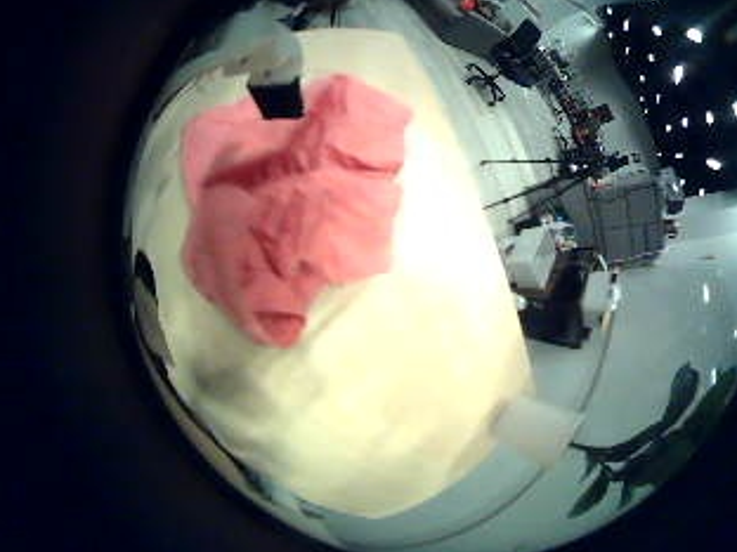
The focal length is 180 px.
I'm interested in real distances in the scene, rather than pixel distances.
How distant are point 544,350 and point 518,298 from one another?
1.747 feet

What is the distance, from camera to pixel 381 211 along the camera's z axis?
0.18 m

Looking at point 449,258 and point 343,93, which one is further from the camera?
point 449,258

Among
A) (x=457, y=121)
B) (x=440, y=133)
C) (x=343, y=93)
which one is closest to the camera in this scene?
(x=343, y=93)

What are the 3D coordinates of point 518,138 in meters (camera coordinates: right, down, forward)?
(1.774, -1.776, 1.237)

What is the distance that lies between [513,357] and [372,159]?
1.686 ft

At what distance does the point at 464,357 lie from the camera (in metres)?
0.29

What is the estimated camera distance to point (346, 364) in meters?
0.25

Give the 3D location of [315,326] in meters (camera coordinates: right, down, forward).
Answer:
(-0.069, 0.064, 0.235)

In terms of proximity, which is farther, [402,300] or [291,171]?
[402,300]

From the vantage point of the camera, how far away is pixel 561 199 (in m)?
0.88

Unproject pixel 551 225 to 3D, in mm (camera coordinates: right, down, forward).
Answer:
(1497, -376, 898)

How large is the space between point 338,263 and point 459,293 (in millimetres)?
210

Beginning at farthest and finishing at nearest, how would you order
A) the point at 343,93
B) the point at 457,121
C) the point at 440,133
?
the point at 457,121 > the point at 440,133 > the point at 343,93

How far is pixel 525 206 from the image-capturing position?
1277mm

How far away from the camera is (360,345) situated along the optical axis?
24.9 centimetres

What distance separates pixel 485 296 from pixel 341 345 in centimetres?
26.7

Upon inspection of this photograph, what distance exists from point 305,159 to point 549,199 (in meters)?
1.47

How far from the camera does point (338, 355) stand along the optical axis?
24.4 cm

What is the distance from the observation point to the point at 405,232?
25.0 cm

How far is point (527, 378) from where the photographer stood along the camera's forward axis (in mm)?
362

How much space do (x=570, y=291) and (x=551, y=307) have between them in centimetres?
20.4

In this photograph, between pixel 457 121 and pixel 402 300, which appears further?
pixel 457 121
